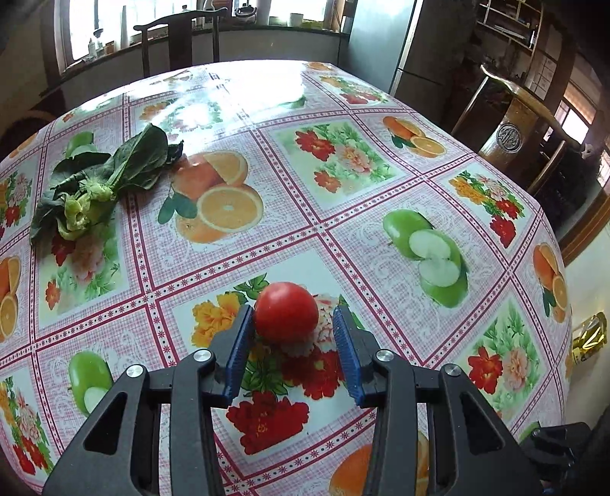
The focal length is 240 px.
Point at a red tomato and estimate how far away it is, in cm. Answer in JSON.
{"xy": [284, 309], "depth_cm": 10.8}
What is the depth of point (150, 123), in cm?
15.9
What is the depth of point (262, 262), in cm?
14.8
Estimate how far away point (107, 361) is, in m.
0.10
